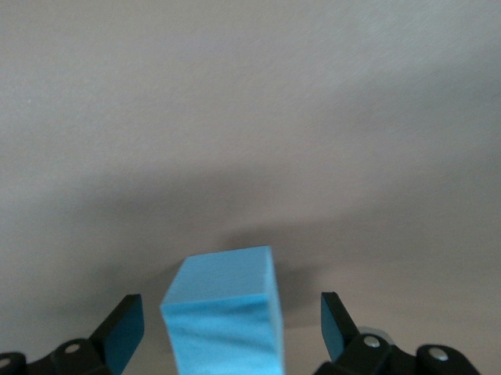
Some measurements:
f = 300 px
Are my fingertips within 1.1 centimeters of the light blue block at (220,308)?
no
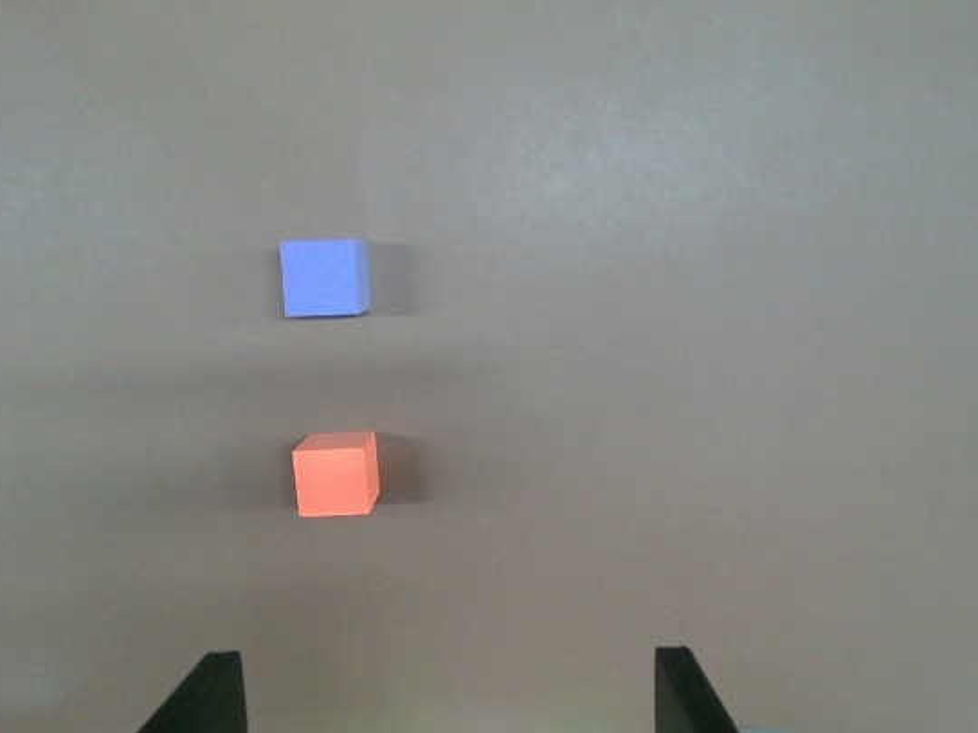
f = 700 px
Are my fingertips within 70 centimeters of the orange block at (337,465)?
yes
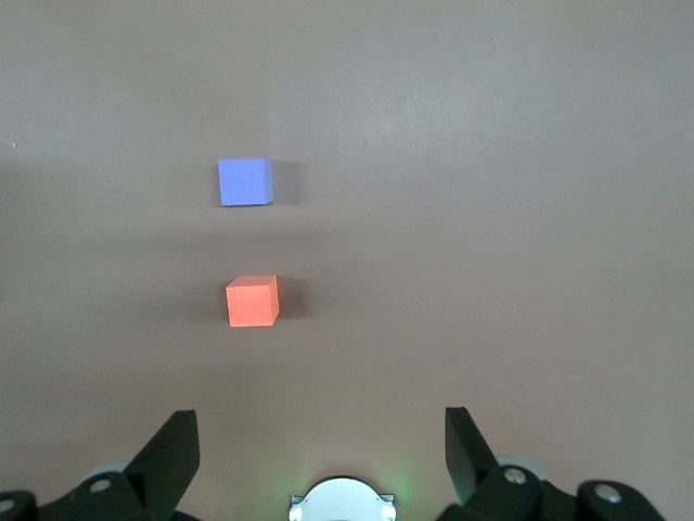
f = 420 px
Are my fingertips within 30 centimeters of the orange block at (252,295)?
no
